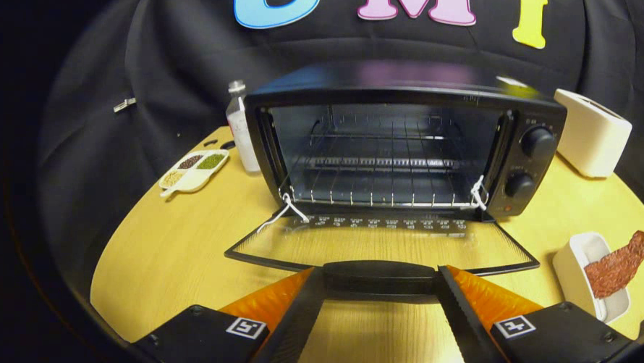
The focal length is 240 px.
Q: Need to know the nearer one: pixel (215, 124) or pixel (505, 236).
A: Pixel (505, 236).
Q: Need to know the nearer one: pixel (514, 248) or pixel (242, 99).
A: Pixel (514, 248).
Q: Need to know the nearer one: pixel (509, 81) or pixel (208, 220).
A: Pixel (509, 81).
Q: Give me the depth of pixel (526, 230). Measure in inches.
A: 8.8 in.
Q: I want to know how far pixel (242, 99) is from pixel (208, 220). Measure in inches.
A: 9.0 in.
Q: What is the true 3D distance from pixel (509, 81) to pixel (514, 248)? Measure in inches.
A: 9.6 in.
